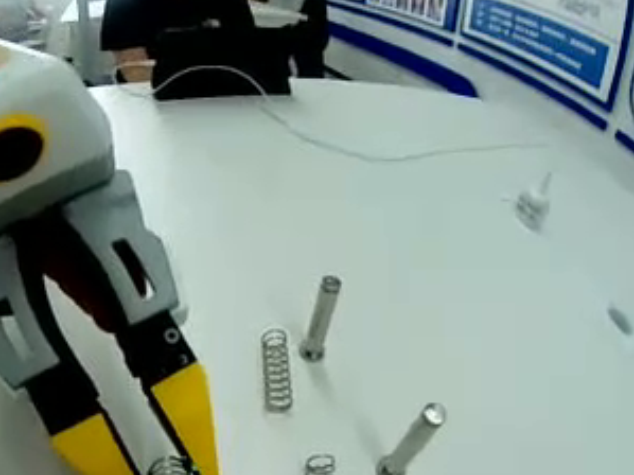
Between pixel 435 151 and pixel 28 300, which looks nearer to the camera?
pixel 28 300

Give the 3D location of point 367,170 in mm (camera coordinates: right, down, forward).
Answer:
(63, -80, 531)

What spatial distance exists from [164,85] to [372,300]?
1.633ft

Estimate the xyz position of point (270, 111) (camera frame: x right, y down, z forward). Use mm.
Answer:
(-62, -192, 662)

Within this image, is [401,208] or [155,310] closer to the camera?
[155,310]

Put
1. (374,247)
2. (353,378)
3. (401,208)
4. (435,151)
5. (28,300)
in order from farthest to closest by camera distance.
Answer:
(435,151)
(401,208)
(374,247)
(353,378)
(28,300)

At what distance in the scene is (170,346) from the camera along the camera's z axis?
0.492 feet

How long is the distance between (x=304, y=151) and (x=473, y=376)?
1.128 ft

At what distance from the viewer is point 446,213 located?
48.6 centimetres

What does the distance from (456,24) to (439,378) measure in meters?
3.025

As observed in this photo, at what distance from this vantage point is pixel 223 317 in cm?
28.9

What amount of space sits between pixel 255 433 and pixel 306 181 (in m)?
0.305

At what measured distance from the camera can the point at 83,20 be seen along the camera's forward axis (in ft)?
4.059

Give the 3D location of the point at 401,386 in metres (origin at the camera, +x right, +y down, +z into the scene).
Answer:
(0.058, 0.091, 0.272)

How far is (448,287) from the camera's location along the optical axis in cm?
37.2

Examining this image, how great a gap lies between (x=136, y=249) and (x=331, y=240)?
0.246 metres

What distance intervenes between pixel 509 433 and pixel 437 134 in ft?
1.803

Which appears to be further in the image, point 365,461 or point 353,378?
point 353,378

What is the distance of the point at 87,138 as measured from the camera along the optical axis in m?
0.138

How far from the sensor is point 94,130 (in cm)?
13.8

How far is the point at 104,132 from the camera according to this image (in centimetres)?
14.5

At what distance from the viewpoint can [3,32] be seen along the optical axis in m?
3.201

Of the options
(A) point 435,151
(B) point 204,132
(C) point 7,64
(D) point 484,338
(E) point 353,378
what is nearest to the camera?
(C) point 7,64
